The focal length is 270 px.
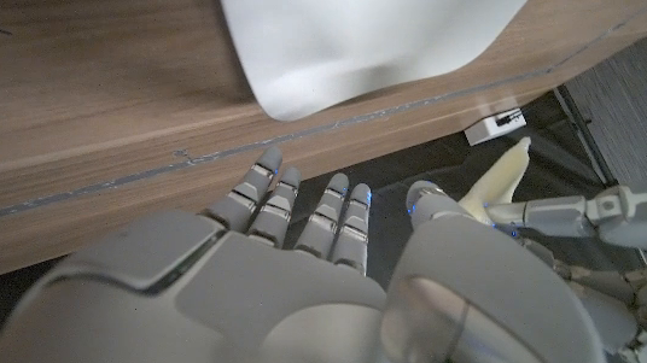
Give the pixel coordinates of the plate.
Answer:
(382, 22)

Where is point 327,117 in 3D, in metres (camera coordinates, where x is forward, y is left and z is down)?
(0.323, -0.005, -0.071)

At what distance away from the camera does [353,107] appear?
32.9cm

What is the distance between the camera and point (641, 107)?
26.70 inches

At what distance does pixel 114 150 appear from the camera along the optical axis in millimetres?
227

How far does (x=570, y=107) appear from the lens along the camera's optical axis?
78.1 centimetres

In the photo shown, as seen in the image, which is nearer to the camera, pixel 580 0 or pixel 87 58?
pixel 87 58

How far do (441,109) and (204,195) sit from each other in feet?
1.409

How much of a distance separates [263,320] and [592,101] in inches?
41.36

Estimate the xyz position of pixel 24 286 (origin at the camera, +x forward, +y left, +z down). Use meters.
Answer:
(0.463, 0.515, 0.168)

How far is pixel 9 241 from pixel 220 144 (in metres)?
0.295

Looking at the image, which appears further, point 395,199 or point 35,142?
point 395,199

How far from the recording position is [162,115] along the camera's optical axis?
206 millimetres

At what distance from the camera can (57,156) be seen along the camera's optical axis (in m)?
0.208

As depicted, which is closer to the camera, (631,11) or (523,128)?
(631,11)

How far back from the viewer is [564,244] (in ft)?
2.330

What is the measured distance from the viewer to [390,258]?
0.605 metres

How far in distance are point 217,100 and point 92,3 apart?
10.1 cm
